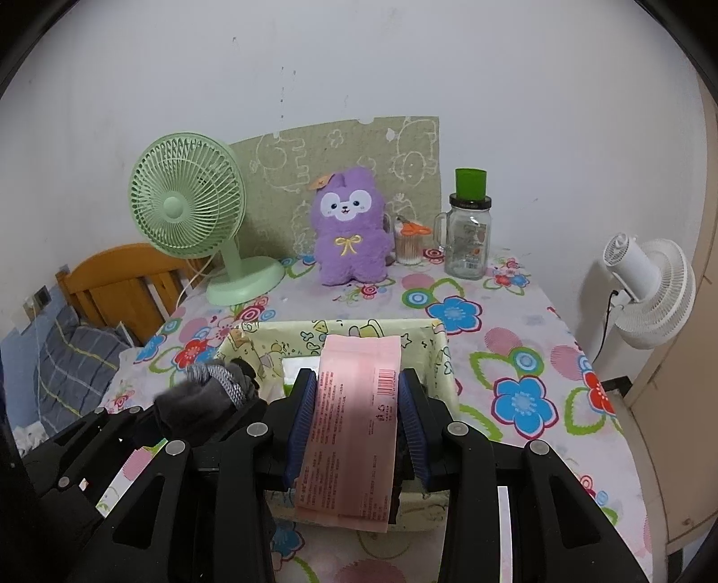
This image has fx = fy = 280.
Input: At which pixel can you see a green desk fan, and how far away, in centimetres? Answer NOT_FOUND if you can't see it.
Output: (189, 211), 33.6 centimetres
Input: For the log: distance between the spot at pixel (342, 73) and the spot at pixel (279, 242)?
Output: 39.7 centimetres.
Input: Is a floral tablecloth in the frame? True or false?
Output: True.
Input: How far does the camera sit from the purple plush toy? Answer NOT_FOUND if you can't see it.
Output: 45.2 centimetres.
